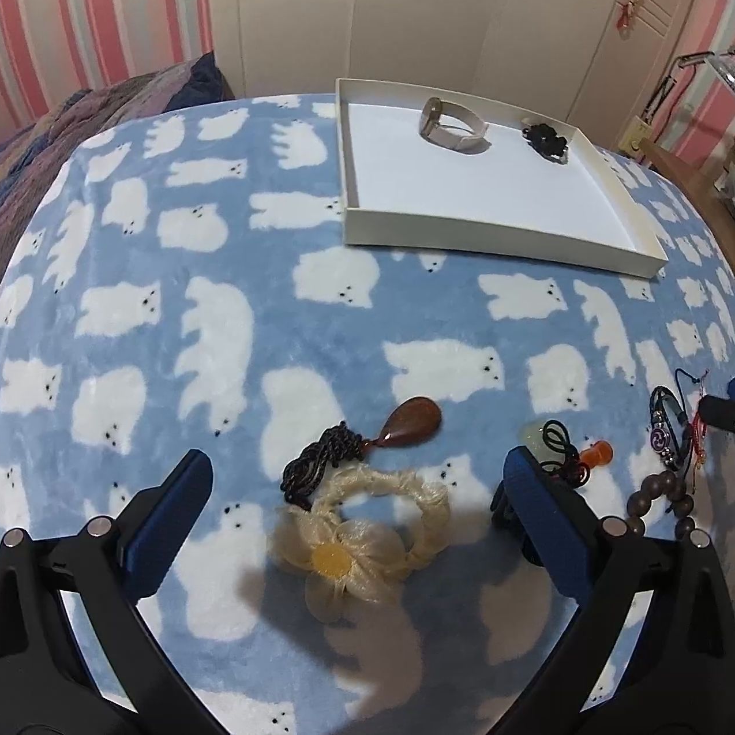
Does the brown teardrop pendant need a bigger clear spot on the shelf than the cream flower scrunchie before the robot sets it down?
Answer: no
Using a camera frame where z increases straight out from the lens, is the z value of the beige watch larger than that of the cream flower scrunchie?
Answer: yes
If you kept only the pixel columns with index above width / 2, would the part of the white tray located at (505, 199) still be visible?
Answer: yes
